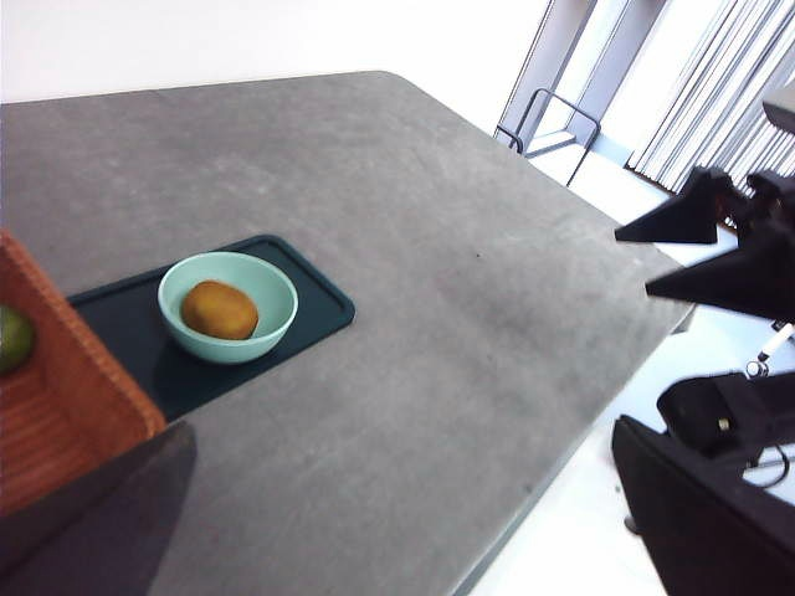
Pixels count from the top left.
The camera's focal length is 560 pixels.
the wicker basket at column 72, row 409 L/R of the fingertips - Left.
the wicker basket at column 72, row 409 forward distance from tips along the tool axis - 268 mm.
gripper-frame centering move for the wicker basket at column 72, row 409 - Left 254 mm and down 158 mm.
